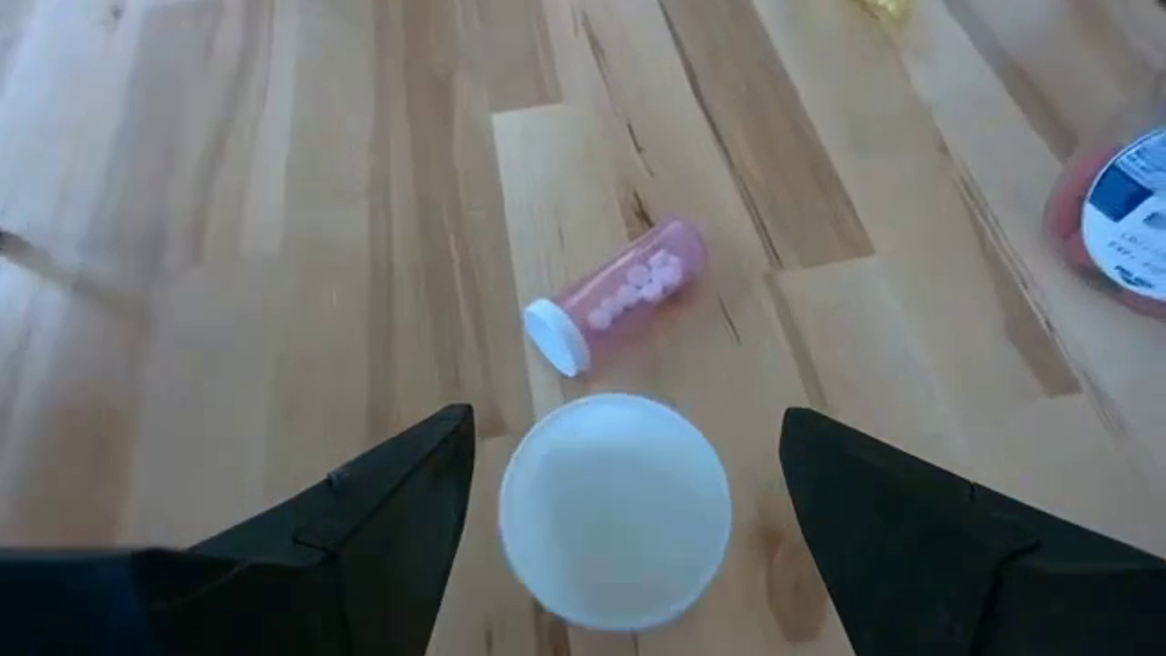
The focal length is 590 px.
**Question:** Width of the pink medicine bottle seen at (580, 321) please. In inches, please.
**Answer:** 0.9 in.

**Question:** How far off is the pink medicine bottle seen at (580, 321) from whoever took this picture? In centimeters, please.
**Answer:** 19.0 cm.

